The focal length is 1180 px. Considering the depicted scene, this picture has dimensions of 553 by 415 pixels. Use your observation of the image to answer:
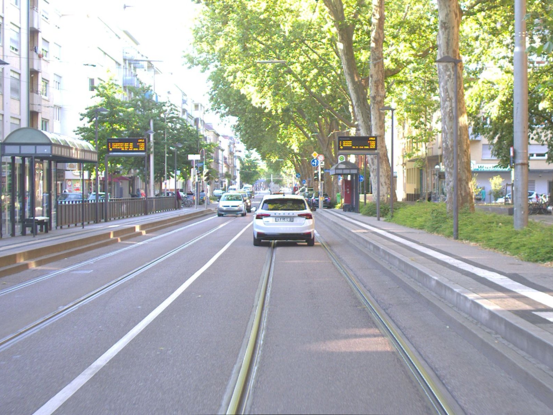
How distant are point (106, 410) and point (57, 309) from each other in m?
7.39

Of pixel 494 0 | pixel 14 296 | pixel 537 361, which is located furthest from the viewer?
pixel 494 0

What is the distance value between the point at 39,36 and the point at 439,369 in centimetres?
6895

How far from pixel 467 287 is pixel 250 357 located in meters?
4.28

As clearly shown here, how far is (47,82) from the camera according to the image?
7939 centimetres

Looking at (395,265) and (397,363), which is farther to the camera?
(395,265)

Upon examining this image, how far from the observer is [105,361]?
10.3 meters

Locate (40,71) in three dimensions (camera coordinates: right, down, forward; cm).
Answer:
(-1512, -868, 7598)

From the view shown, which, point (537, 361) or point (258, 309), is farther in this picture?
point (258, 309)

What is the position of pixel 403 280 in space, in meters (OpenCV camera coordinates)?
(2.07, 1.19, 19.26)

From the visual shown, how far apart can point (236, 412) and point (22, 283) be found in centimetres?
1200

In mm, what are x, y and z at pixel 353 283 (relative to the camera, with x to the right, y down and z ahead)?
(1266, 1241, 19388)

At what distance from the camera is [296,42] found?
260ft

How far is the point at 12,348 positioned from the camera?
11368 mm

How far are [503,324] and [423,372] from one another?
149 cm

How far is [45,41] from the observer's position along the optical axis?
7937 cm

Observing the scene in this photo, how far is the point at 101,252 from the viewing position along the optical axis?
28473mm

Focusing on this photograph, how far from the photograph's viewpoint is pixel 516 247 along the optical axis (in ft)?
76.3

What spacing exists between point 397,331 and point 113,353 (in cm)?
366

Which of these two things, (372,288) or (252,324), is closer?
(252,324)

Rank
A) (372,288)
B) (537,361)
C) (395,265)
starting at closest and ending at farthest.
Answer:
(537,361), (372,288), (395,265)

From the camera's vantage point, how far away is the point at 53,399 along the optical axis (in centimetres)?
849

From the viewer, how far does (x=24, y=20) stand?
2837 inches
